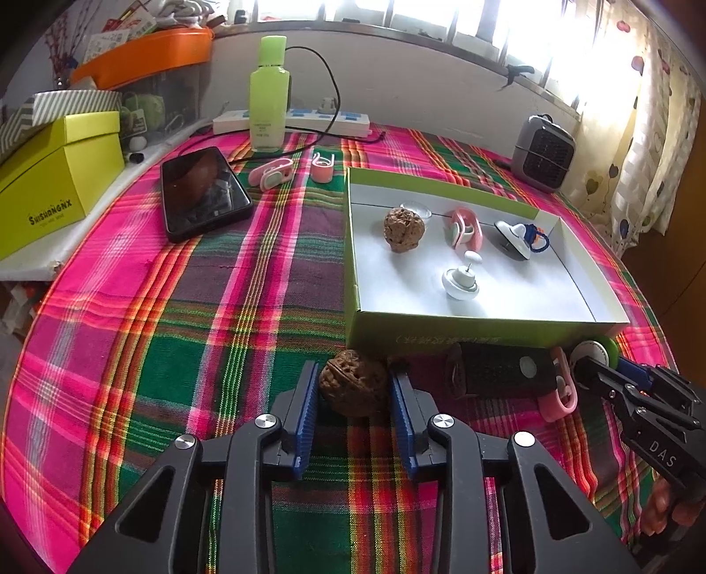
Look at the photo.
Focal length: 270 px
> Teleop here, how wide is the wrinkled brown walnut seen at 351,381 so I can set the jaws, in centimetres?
2.9 cm
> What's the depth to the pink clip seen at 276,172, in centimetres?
22.1 cm
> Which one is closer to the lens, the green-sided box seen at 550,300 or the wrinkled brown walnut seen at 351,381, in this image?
the wrinkled brown walnut
